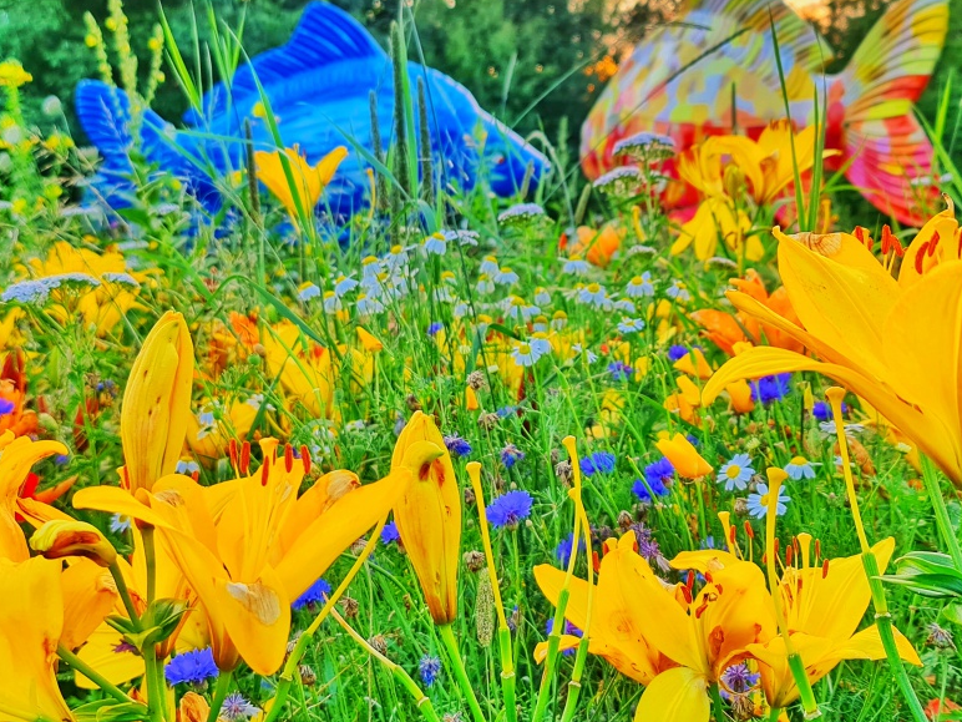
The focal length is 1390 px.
Q: How far is the yellow lily near (254, 545) from me, looking through this camera? Tell me briefly.
A: 53.8 centimeters.
Q: How far does the camera sit from pixel (819, 650)? Answer in a sentence.
A: The depth is 57.7 centimeters.
Q: Give me the range from the camera to pixel (153, 378). Answer in a sentence.
A: The camera is 53.9 centimeters from pixel (153, 378).
Q: how far apart pixel (819, 650) and the yellow lily near (254, 545)
Tell me briefly.
A: Straight line: 23.6 centimeters.
Q: distance from camera to pixel (664, 640)? Tell me briefly.
A: Maybe 57.6 centimeters.
Q: Find the depth of pixel (658, 611). Answer in a sentence.
A: I'd estimate 57.5 centimeters.
